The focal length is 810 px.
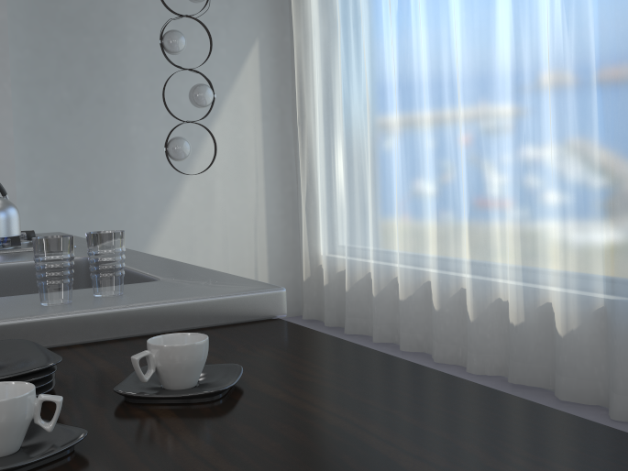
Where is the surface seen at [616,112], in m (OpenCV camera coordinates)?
(1.28, -0.52, 3.42)

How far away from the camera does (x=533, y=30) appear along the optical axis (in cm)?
387

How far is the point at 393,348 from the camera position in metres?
5.11

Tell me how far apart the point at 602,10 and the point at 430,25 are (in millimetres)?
1241

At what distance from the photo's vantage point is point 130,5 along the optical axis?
562 cm

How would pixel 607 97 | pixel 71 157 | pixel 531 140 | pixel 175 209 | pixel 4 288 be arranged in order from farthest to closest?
pixel 175 209, pixel 71 157, pixel 531 140, pixel 607 97, pixel 4 288

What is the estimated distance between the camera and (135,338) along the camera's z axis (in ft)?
4.57

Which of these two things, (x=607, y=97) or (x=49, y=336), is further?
(x=607, y=97)

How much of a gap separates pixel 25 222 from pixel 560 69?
354 cm

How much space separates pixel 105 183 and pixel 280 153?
1.37 metres

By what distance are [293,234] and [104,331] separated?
16.2 feet

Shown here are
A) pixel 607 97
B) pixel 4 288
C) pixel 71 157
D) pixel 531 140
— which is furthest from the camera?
pixel 71 157

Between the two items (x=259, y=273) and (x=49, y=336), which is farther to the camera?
(x=259, y=273)

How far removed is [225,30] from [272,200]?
4.34 feet

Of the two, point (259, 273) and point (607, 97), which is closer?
point (607, 97)

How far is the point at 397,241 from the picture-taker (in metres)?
4.96

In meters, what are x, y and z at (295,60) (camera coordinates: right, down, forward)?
(-0.14, -1.30, 5.94)

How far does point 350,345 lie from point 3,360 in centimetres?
51

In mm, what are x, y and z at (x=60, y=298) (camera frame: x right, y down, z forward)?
(-442, 109, 1421)

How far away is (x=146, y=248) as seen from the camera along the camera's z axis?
5.77 metres

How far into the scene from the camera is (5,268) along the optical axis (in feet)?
7.38

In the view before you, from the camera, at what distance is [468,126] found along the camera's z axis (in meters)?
4.27

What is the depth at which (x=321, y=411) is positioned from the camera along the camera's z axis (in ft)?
3.06
